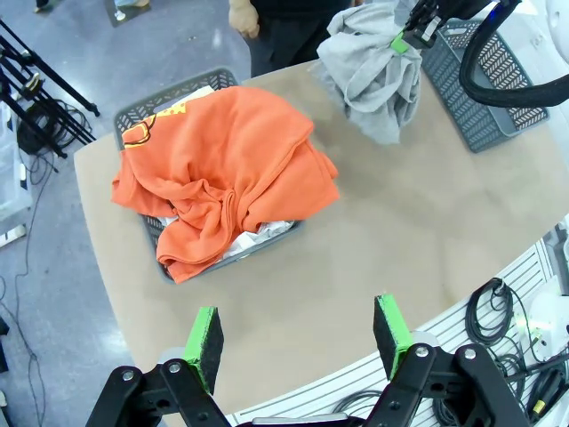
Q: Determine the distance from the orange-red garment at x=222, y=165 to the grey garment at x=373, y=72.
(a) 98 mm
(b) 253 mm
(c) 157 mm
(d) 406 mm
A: (b)
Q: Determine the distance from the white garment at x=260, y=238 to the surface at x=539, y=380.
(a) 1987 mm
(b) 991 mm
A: (b)
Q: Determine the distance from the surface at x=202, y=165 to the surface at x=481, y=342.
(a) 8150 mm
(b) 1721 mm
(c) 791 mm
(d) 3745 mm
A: (c)
